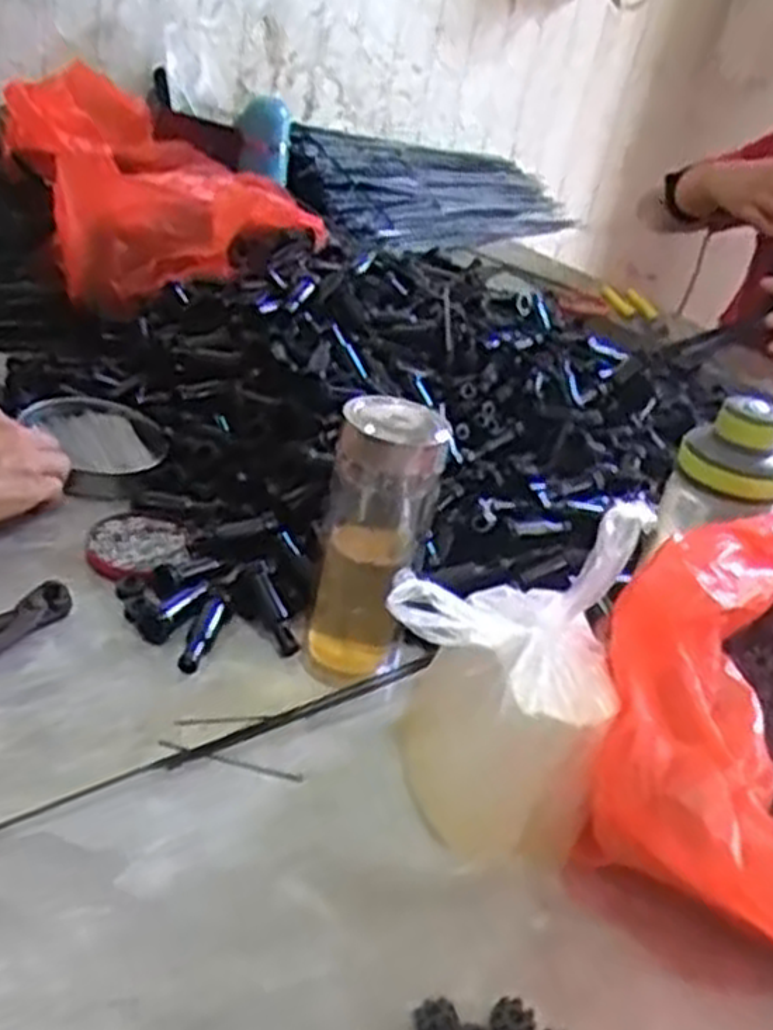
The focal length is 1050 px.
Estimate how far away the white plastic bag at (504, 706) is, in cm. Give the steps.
Edge pixels: (618, 502), (545, 864)
Actual span ≈ 19.5 cm
Span in pixels = √((618 − 545)² + (864 − 502)²) = 369 px
Depth = focal length × actual span ÷ span in pixels = 1050 × 19.5 ÷ 369 = 55.5 cm
